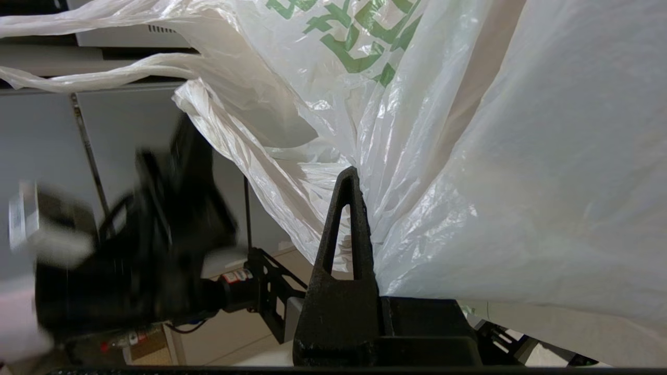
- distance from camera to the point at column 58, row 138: 75.4 centimetres
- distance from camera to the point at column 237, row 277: 71.9 centimetres
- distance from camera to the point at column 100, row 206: 85.8 centimetres
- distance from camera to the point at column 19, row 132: 71.3 centimetres
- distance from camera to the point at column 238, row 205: 107.9 centimetres
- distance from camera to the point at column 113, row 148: 82.3 centimetres
